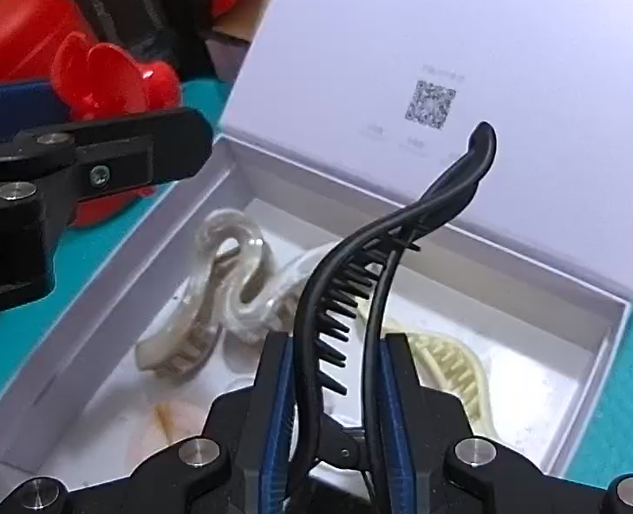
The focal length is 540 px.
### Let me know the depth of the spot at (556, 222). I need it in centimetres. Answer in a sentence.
Looking through the camera, the spot at (556, 222) is about 19 centimetres away.

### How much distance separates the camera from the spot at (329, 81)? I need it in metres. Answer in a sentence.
Measured from the camera, the spot at (329, 81) is 0.25 metres away.

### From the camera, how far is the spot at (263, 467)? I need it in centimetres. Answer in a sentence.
The z-distance from the camera to the spot at (263, 467) is 8 centimetres.

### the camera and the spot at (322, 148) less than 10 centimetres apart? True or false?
False

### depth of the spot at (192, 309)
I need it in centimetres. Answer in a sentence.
The z-distance from the camera to the spot at (192, 309) is 25 centimetres.

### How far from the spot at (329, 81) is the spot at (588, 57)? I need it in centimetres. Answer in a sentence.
The spot at (329, 81) lies at a distance from the spot at (588, 57) of about 12 centimetres.

